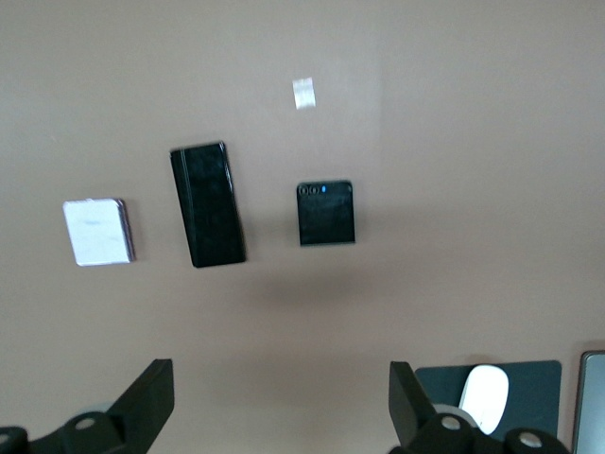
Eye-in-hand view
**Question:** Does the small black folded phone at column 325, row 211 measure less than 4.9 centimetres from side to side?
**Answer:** nope

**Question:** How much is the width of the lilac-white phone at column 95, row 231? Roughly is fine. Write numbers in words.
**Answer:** eight centimetres

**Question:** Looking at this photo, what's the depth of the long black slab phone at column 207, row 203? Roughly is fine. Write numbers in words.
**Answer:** forty-seven centimetres

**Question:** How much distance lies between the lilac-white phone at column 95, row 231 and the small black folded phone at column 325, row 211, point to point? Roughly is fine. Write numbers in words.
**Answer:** thirty centimetres

